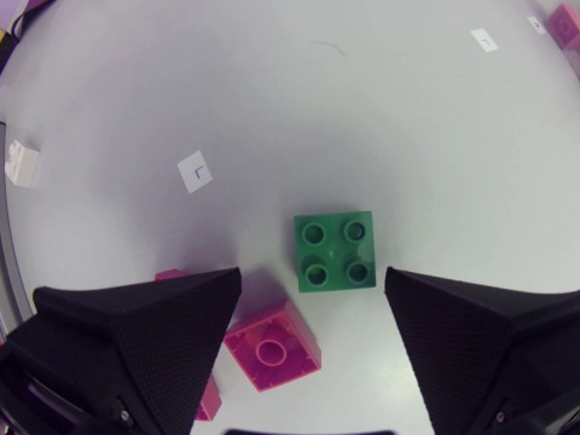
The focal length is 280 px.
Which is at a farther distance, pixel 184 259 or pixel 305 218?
pixel 184 259

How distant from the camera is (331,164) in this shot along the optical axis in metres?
0.13

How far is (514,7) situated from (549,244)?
0.624ft

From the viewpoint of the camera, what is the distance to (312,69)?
13.0 centimetres

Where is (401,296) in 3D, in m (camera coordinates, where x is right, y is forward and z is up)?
(0.041, 0.093, -0.030)

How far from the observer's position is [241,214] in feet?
0.43

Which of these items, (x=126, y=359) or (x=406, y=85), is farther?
(x=406, y=85)

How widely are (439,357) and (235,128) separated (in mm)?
132

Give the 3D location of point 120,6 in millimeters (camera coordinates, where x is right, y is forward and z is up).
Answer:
(-156, 151, 179)

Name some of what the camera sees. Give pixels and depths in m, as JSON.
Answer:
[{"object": "green square brick", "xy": [334, 253], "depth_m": 0.107}]

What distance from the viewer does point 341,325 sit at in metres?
0.12

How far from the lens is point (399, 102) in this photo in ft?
0.41

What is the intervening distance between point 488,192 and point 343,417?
148 mm

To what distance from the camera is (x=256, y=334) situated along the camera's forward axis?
0.375 ft

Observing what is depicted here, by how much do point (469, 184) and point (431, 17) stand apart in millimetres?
111

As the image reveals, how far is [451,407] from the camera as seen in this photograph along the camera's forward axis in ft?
0.18

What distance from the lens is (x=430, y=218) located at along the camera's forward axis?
12.1 cm

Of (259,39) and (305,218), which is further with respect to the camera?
(259,39)
